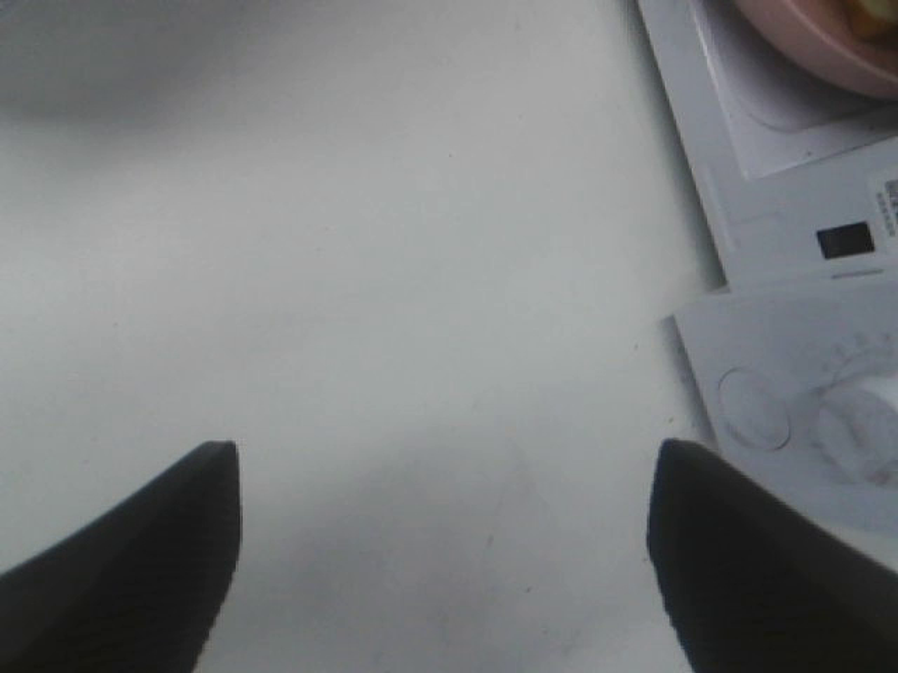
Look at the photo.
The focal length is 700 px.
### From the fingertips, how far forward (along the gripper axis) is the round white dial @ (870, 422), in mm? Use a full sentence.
The approach depth from the fingertips to the round white dial @ (870, 422) is about 91 millimeters.

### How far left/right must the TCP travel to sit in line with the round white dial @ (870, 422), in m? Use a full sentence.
The TCP must translate sideways to align with the round white dial @ (870, 422), by 0.134 meters to the right.

